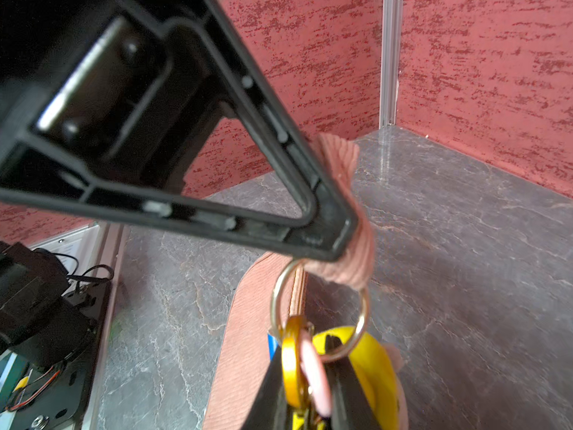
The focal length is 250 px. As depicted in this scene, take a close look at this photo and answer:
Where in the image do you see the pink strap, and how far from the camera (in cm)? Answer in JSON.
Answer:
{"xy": [356, 262], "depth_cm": 6.8}

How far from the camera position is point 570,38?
1.076 ft

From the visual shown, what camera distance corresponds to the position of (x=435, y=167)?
50.2 cm

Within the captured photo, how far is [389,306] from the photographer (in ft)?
1.01

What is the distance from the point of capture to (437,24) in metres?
0.50

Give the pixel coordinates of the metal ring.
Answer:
(363, 312)

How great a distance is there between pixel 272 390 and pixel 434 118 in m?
0.70

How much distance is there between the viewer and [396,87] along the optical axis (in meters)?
0.67

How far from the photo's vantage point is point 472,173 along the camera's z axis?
0.46 m

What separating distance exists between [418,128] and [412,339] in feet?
1.84

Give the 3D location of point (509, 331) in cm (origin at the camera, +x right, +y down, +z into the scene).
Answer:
(24.5, 11.9, 25.6)

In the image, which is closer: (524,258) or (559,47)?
(524,258)

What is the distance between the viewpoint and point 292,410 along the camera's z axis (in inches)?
2.72

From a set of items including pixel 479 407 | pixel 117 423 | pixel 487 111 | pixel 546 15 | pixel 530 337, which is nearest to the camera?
pixel 479 407

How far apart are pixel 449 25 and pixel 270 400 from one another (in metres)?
0.67

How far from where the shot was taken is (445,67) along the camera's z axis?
0.52 meters

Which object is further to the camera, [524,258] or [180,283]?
[180,283]

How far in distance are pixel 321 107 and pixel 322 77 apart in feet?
0.22

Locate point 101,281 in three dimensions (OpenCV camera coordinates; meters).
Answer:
(-0.294, 0.100, 0.430)

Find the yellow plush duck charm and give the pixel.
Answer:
(375, 370)
